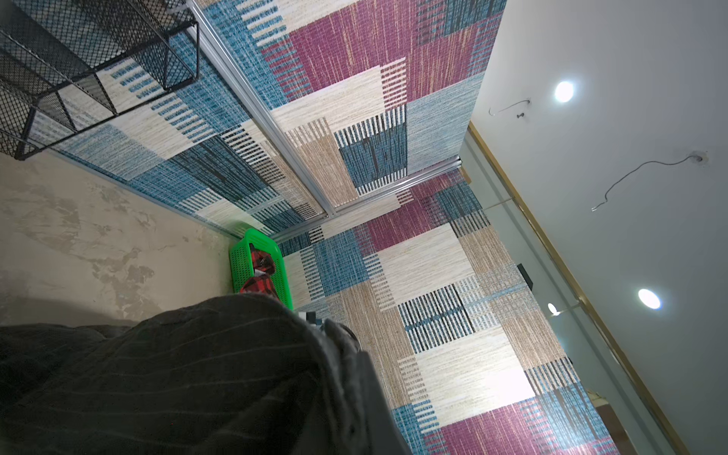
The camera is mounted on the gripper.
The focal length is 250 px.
Please tell me the depth of the spot at pixel <369, 437> as seen from the camera. Answer in a sentence.
The z-distance from the camera to the spot at pixel <369, 437> is 6.1 cm.
Distance from camera: which is greater, the spot at pixel <275, 243> or the spot at pixel <430, 368>? Answer in a sentence.
Checking the spot at pixel <275, 243> against the spot at pixel <430, 368>, the farther from the camera turns out to be the spot at pixel <275, 243>.
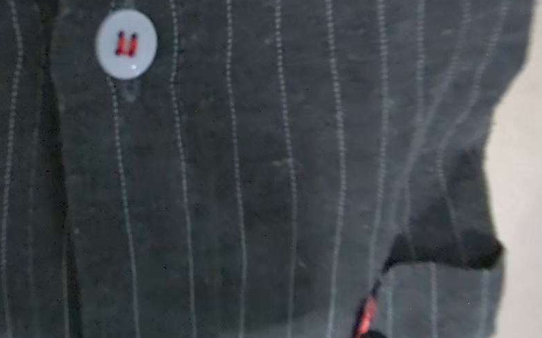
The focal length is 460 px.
Please tell me the depth of the spot at pixel <347, 278> as seen from the camera. Answer in a sentence.
The z-distance from the camera to the spot at pixel <347, 278> is 12.7 cm.
Distance from camera: which is greater, the spot at pixel <297, 78> or the spot at pixel <428, 331>? Answer in a sentence.
Checking the spot at pixel <297, 78> against the spot at pixel <428, 331>, the farther from the camera turns out to be the spot at pixel <428, 331>.
